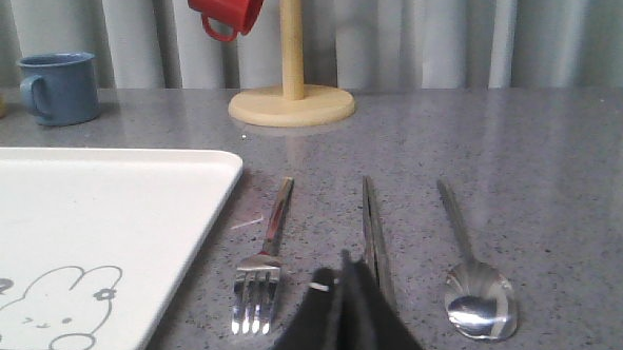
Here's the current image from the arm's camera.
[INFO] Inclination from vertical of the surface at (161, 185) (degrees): 90
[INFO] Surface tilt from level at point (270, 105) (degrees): 1
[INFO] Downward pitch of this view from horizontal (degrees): 23
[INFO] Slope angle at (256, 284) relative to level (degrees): 18
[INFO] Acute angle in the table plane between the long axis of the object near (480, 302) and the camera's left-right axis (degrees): 79
